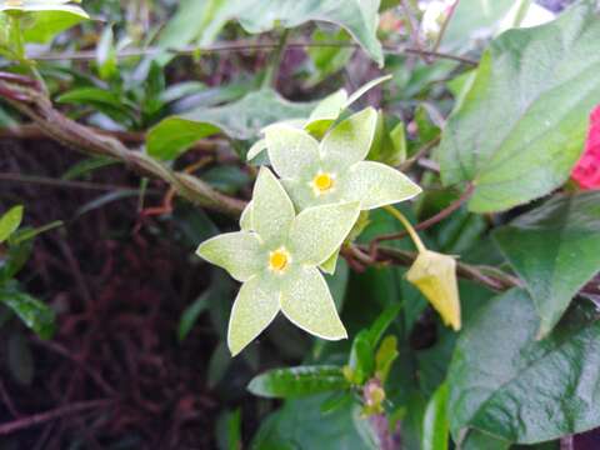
distance from the flower petal @ (251, 313) to the pale yellow bud @ (438, 284) is roughly 4.9 cm
As the crow flies, the pale green flower @ (283, 263) to the green leaf @ (223, 121) is 8.2 cm.
Between the green leaf @ (223, 121) and point (594, 244), the object deeper in the scene is the green leaf @ (223, 121).
From the lens, the pale green flower @ (283, 263) is about 23.2 cm away.
The flower petal @ (251, 313) appears at a camera distance of 23.1 cm.
Along the camera's viewing axis, the pale yellow bud @ (438, 284) is 24.2 cm out.
